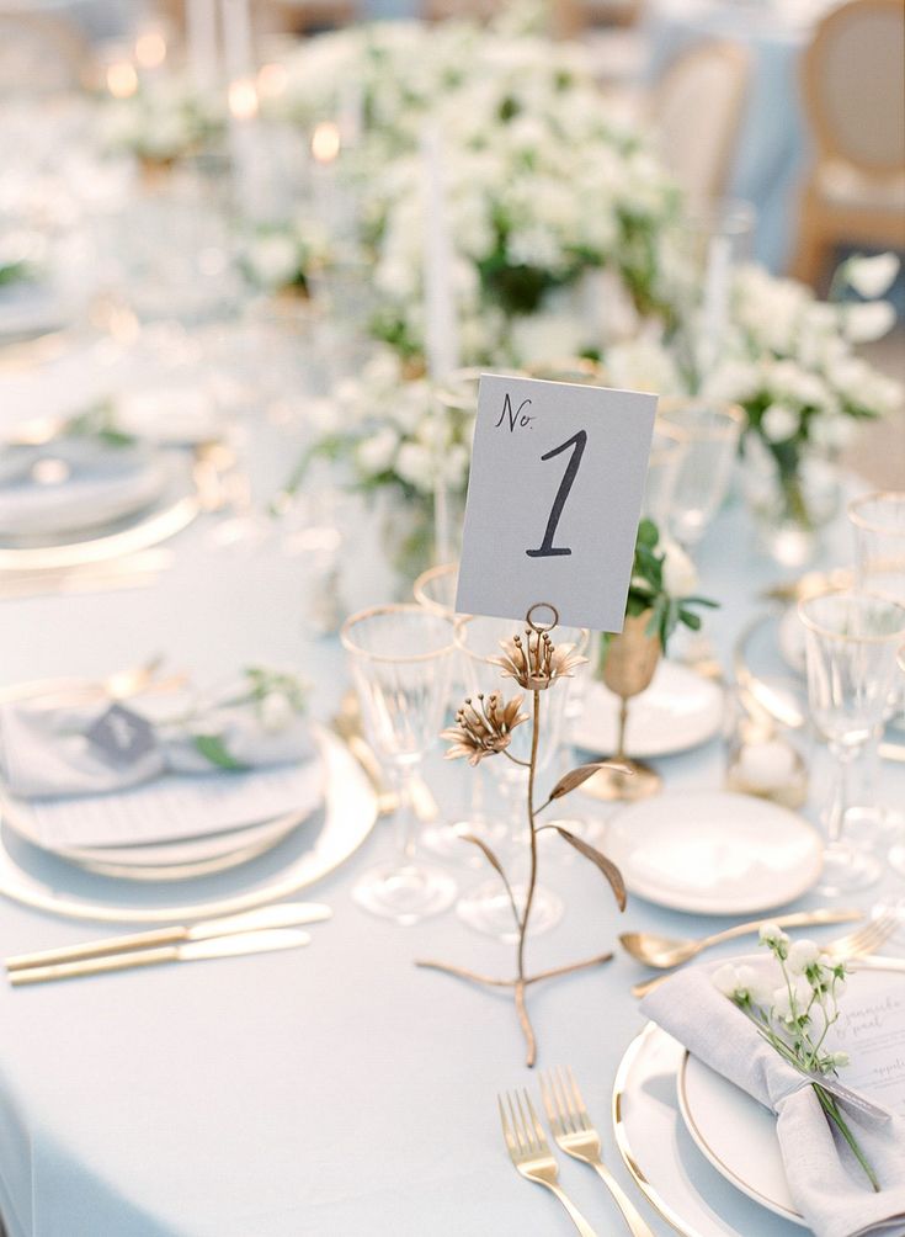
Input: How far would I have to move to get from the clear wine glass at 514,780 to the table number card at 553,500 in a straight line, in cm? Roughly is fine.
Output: Somewhere around 23 centimeters.
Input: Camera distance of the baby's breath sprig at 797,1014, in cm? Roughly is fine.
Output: Depth: 107 centimeters.
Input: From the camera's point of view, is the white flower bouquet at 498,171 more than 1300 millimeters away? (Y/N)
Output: Y
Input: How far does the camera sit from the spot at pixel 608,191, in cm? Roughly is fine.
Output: Estimated at 193 centimeters.
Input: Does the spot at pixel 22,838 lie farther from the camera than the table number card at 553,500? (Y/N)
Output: Y
